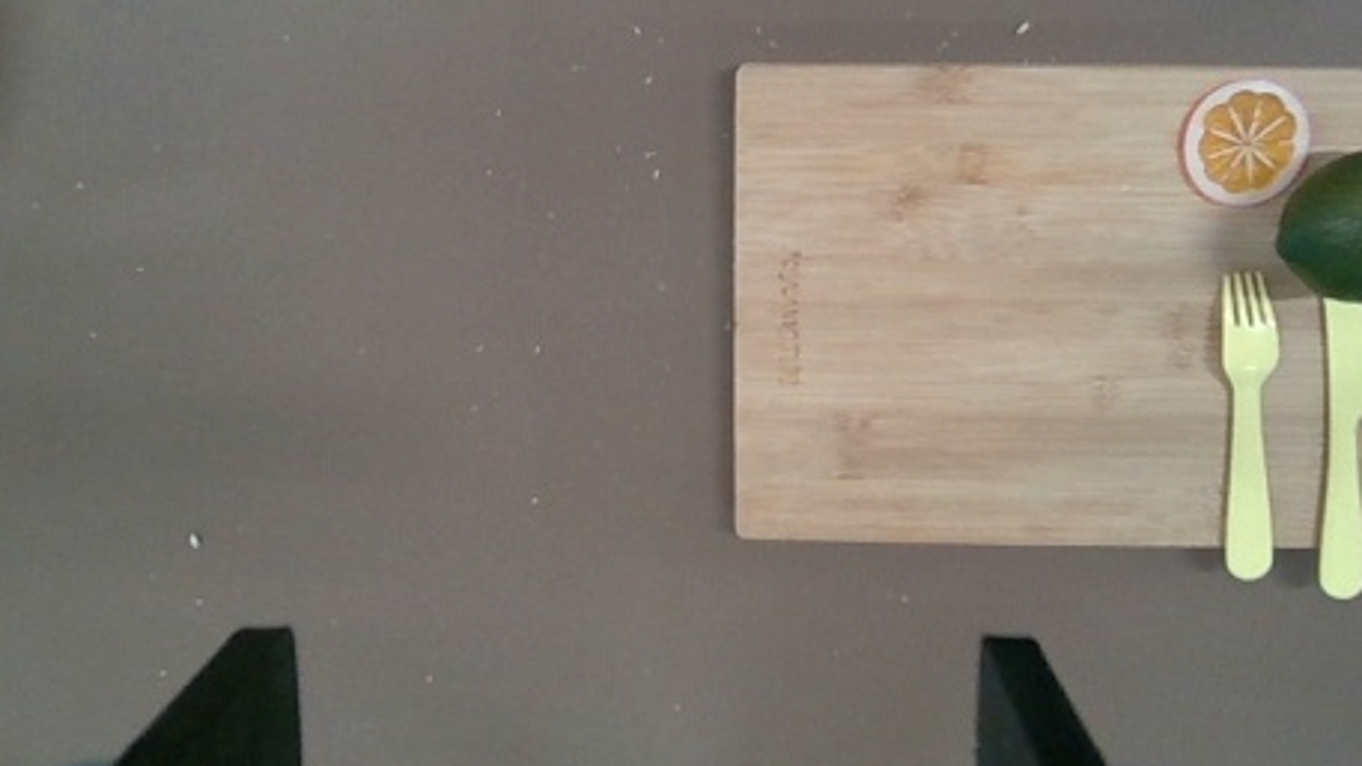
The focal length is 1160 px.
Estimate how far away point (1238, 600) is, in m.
0.59
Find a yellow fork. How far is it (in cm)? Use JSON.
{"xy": [1250, 344], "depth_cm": 53.8}
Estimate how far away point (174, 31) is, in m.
0.56
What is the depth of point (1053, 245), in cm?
54.2
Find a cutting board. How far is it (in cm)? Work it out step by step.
Position in the image: (979, 269)
Edge pixels: (1091, 542), (1097, 68)
Apparent span = sqrt((1097 - 1091)^2 + (542 - 68)^2) = 474 px
Real span ≈ 23.6 cm
Depth = focal length * real span / apparent span = 1160 * 23.6 / 474 = 57.8 cm
